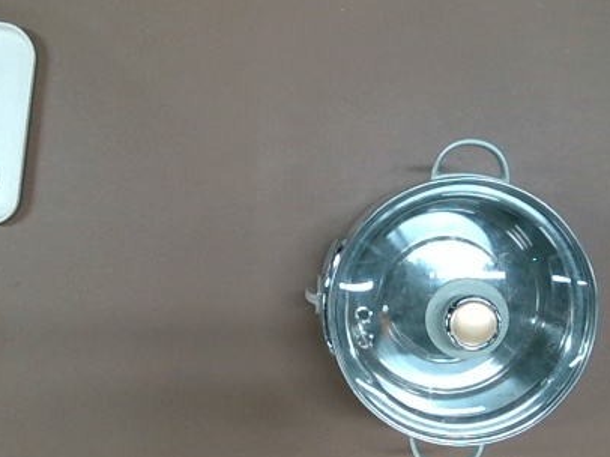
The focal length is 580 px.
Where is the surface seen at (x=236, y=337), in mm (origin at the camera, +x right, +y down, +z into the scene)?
(-76, 123, 653)

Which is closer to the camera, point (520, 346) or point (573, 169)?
point (520, 346)

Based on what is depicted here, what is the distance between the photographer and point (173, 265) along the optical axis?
0.660 metres

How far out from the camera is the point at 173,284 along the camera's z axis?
0.660m

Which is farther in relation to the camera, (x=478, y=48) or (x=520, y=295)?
(x=478, y=48)

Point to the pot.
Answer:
(460, 317)

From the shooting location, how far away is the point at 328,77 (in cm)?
64.5

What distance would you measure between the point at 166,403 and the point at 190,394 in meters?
0.030

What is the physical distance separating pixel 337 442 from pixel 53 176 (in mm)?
434

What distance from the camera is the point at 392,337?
59.0 centimetres

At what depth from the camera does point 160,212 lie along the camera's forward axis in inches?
26.07

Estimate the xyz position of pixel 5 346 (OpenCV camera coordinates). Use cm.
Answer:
(-33.8, 13.5, 67.8)

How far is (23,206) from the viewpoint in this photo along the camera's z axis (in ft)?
2.220

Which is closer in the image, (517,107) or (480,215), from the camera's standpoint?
(480,215)

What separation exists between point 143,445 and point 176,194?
287 millimetres

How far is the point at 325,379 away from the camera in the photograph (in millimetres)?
644

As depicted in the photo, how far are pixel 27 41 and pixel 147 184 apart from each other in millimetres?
200

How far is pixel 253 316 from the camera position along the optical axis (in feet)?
2.139
